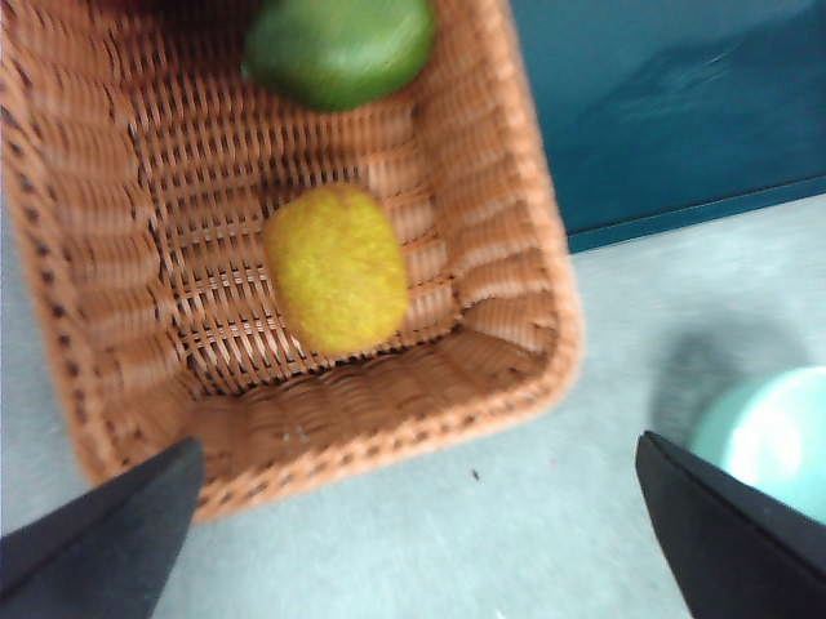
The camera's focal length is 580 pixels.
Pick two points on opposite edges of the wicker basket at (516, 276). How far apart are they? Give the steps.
Physical size ≈ 19.6 cm
Edges: (25, 278), (544, 162)
Apparent size = √((544 − 25)² + (278 − 162)²) = 532 px
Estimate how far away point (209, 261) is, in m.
0.260
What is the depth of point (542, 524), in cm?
30.5
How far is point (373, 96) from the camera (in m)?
0.255
